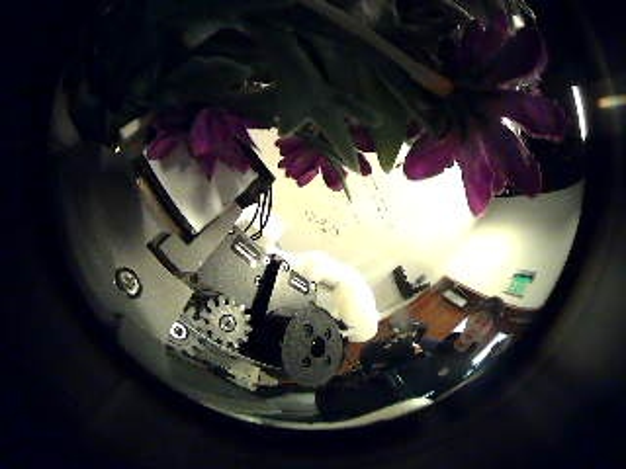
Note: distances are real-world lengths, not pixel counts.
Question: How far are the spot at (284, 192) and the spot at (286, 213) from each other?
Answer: approx 171 millimetres

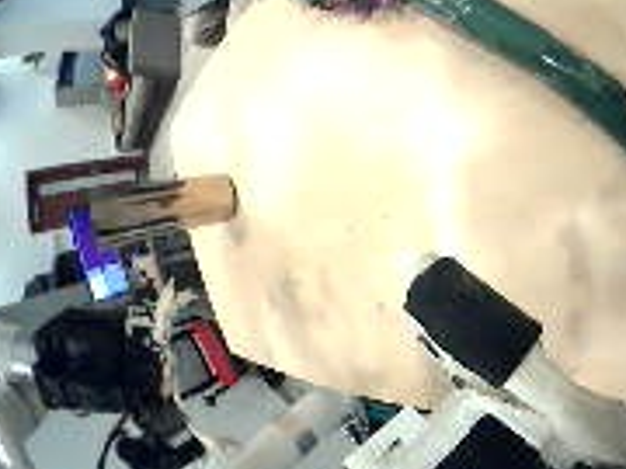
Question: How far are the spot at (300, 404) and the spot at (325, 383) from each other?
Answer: approx 80 millimetres

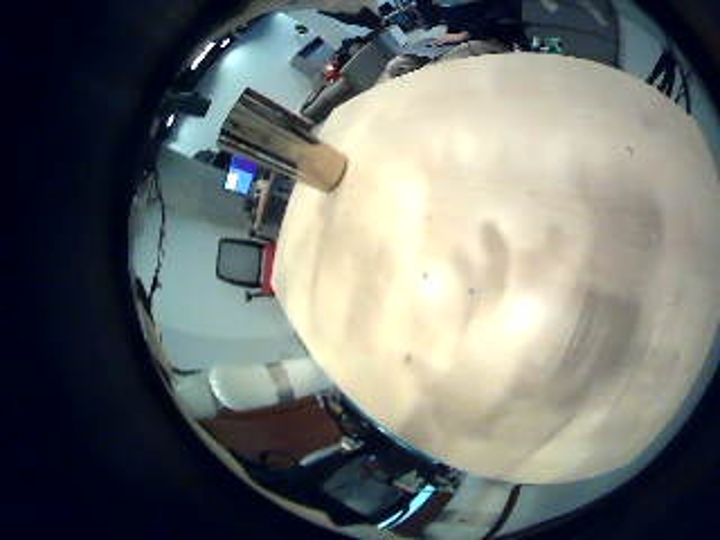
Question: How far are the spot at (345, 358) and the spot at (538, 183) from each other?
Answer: approx 389 millimetres

